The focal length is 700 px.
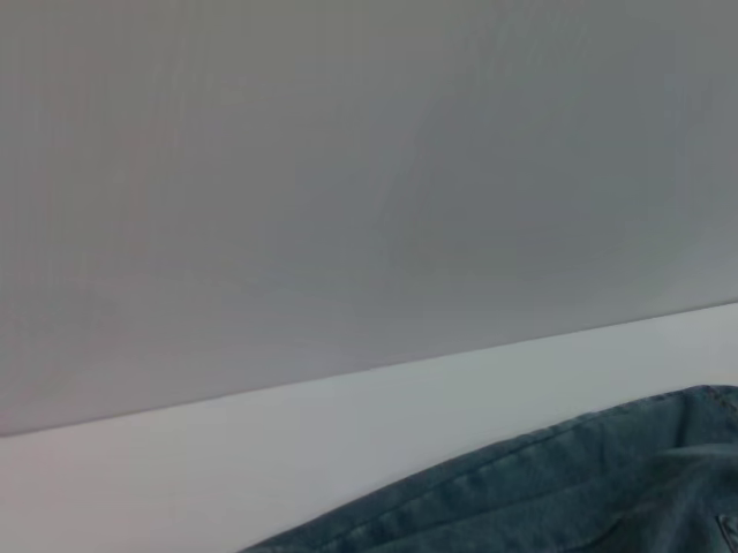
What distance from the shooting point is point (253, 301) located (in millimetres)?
335

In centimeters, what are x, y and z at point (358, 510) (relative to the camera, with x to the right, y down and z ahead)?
(-0.2, 10.9, 33.3)

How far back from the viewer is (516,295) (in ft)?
1.428

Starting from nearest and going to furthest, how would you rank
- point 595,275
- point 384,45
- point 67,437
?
1. point 384,45
2. point 67,437
3. point 595,275

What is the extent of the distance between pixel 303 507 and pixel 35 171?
18.9 cm

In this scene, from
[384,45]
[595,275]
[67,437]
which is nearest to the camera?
[384,45]

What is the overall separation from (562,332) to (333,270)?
0.221m

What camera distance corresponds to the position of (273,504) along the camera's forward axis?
1.079 ft

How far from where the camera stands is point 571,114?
1.117 feet

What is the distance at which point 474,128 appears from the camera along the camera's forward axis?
319 millimetres

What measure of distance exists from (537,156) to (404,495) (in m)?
0.181

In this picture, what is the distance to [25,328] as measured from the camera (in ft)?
0.949

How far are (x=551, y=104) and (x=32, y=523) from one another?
292mm

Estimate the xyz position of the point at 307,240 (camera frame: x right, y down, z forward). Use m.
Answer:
(-0.025, -0.018, 0.323)

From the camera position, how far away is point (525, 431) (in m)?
0.411

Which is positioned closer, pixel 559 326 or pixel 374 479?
pixel 374 479

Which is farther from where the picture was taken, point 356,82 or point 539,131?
point 539,131

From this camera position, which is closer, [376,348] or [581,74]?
[581,74]

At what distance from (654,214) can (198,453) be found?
0.304 meters

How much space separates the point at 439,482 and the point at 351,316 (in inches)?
3.80

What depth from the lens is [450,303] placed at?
0.409 meters

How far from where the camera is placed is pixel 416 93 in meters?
0.291

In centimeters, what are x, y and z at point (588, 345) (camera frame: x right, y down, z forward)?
(16.2, 4.7, 50.3)
